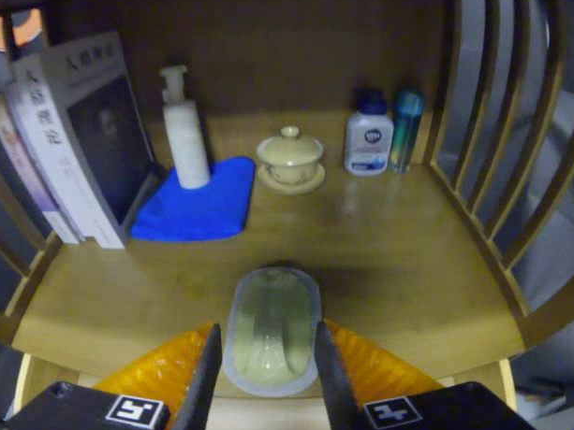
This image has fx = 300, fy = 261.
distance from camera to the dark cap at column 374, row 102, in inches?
13.2 inches
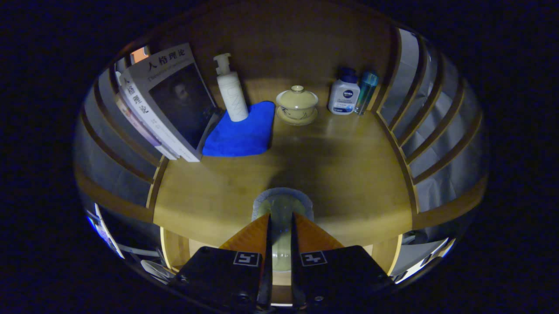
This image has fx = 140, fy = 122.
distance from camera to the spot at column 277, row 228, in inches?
4.6 inches
